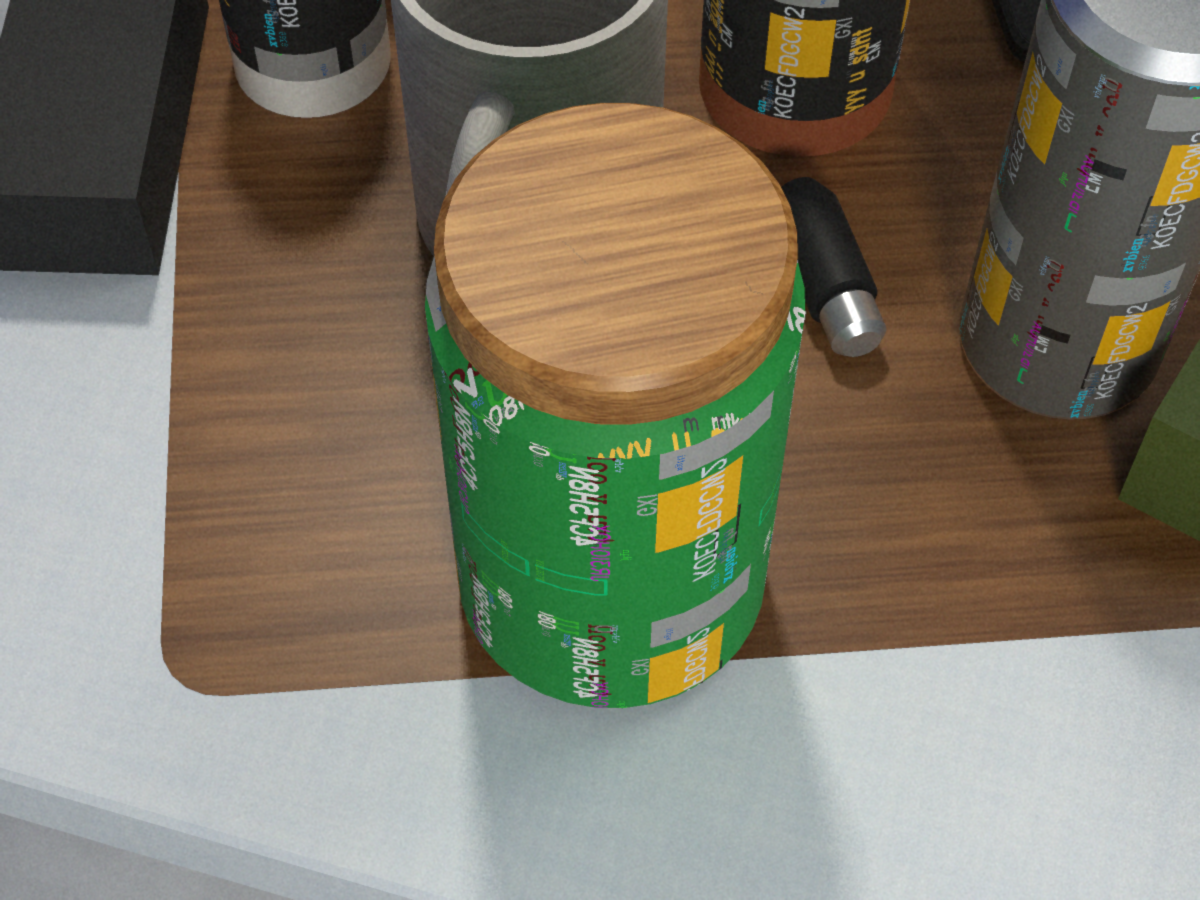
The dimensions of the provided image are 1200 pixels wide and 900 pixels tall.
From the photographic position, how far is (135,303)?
1.792ft

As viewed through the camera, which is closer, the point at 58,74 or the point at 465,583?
the point at 465,583

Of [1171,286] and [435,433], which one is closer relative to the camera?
[1171,286]

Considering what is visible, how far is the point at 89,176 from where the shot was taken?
0.527 metres

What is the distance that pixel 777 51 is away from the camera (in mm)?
539

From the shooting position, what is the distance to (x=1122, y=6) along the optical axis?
0.421 metres

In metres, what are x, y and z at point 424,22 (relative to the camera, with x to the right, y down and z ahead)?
(-0.040, -0.098, 0.472)

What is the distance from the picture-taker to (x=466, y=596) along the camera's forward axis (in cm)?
47.6

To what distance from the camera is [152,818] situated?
0.471 metres

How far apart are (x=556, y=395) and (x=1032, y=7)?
0.281 metres

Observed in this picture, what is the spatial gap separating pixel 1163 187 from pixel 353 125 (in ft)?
0.778

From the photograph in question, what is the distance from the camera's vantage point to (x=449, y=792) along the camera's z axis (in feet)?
1.551

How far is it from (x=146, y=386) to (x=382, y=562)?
83 millimetres

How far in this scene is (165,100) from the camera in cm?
55.2

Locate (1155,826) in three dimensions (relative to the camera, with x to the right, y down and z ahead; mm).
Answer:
(127, 86, 469)

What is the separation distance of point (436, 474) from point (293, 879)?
10.7 centimetres

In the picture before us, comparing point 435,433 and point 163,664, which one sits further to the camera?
point 435,433
